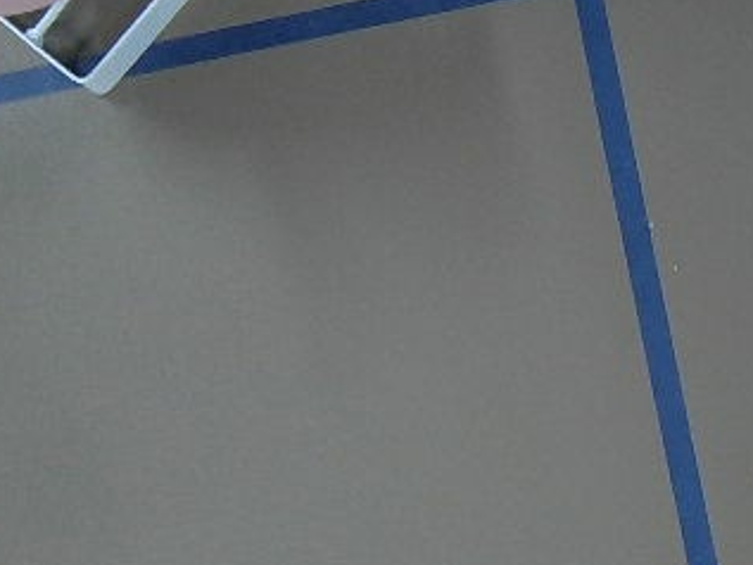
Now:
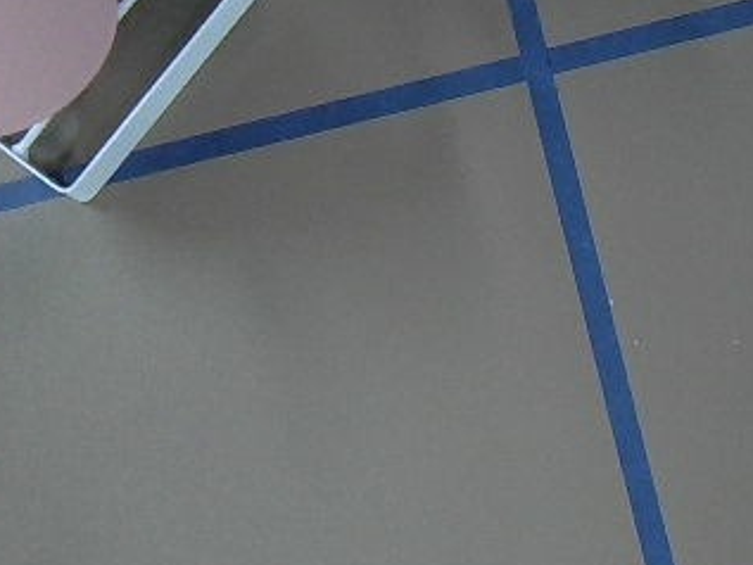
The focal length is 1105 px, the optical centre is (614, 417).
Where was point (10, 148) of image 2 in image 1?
[24, 32]
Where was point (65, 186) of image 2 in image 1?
[81, 76]
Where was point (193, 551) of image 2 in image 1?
[206, 466]
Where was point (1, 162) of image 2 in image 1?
[14, 48]
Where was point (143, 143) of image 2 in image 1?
[165, 34]
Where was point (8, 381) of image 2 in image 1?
[16, 279]
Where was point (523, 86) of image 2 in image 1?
out of view
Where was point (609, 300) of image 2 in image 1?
[649, 222]
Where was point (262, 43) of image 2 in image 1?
out of view
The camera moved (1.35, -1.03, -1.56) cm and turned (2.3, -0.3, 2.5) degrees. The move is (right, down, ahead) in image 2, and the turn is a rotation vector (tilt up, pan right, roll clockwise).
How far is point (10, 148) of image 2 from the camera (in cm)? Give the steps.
Match in image 1: (24, 32)
Lens distortion: small
With the camera's turn undone = (24, 32) rotated by (-2.3, 0.3, -2.5) degrees = (24, 107)
Parallax in y = 107 - 148 = -41 px
Pixels from centre = 107 - 417 = -310 px
Depth = (focal length * move down - pixels from centre * move ahead) / parallax = (1105 * (-1.03) - (-310) * (-1.56)) / (-41) = (-1138.15 - 483.6) / (-41) = -1621.75 / (-41) = 39.6 cm
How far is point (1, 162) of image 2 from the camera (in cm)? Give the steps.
Match in image 1: (14, 48)
Lens distortion: small
With the camera's turn undone = (14, 48) rotated by (-2.3, 0.3, -2.5) degrees = (14, 123)
Parallax in y = 123 - 162 = -39 px
Pixels from centre = 123 - 417 = -294 px
Depth = (focal length * move down - pixels from centre * move ahead) / parallax = (1105 * (-1.03) - (-294) * (-1.56)) / (-39) = (-1138.15 - 458.64) / (-39) = -1596.79 / (-39) = 40.9 cm
